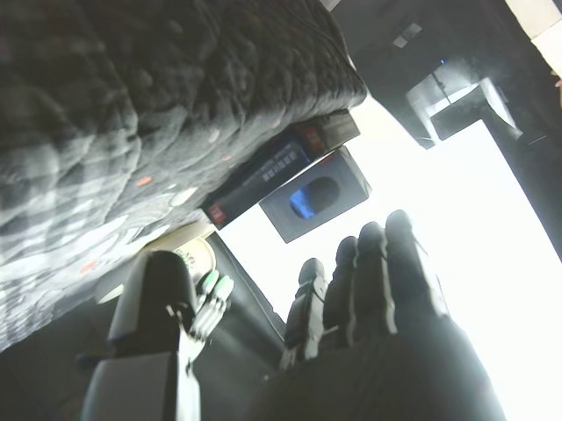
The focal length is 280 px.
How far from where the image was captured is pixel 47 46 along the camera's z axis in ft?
0.30

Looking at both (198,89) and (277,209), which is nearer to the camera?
(198,89)

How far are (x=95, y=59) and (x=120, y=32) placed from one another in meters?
0.02

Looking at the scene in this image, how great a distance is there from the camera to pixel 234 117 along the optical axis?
151 mm

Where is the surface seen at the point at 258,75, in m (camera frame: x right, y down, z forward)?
(-0.026, -0.087, 0.171)

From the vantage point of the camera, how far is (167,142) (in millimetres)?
125

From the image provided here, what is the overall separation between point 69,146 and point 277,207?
0.638 ft

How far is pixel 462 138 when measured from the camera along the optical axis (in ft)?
1.18

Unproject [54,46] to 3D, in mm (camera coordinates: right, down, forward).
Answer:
(-88, -60, 93)

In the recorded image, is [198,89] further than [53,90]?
Yes

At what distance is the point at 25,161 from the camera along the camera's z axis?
0.272 ft

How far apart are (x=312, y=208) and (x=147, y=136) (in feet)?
0.57

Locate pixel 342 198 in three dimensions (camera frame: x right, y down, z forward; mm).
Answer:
(39, -15, 256)

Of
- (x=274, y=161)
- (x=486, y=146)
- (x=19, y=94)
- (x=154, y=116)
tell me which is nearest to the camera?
(x=19, y=94)

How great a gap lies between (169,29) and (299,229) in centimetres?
19.5

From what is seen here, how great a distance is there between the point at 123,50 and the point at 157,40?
1.9 cm

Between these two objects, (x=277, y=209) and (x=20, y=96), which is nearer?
(x=20, y=96)

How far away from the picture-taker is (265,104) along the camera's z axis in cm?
17.0

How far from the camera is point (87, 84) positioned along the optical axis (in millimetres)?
98

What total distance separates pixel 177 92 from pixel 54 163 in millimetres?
59

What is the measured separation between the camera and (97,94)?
100mm

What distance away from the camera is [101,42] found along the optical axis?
0.347ft

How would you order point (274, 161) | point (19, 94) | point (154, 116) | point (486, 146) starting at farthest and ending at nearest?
point (486, 146) → point (274, 161) → point (154, 116) → point (19, 94)
